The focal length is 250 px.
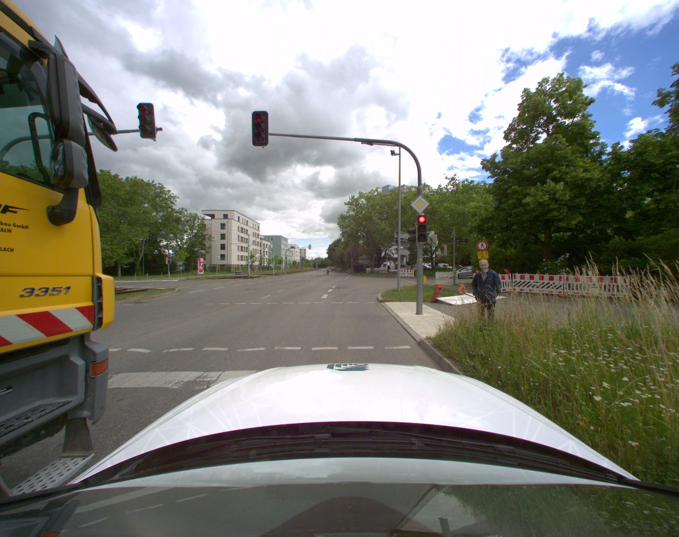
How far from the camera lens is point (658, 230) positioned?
11383 mm

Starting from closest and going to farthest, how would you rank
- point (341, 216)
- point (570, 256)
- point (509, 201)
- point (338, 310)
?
point (338, 310)
point (509, 201)
point (570, 256)
point (341, 216)

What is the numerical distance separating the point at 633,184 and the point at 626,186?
229mm

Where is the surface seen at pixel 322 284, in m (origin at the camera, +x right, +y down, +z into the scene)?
(-1.93, 1.50, 22.66)

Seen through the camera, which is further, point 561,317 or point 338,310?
point 338,310

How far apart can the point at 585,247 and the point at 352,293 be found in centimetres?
1442

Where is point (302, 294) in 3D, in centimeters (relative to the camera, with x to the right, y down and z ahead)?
(-235, 151, 1440)

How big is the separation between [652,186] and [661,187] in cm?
126

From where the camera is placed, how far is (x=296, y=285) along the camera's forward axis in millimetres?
21181

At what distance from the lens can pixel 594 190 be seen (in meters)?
12.7

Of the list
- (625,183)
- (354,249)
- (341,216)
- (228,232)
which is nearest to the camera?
(625,183)

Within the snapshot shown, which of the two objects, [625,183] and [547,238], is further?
[547,238]

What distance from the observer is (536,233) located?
15646 millimetres

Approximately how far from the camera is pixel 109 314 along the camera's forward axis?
1696 mm

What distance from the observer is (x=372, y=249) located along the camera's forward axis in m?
54.0

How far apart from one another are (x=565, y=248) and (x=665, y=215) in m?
4.90

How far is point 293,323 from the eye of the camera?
7250 millimetres

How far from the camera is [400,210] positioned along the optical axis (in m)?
14.0

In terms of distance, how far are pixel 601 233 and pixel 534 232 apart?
10.5 feet

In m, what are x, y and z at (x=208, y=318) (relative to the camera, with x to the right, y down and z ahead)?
(-4.26, 1.58, 7.94)

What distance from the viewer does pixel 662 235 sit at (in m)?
10.2

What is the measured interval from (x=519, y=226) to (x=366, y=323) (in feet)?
40.0

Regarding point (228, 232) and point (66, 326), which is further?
point (228, 232)
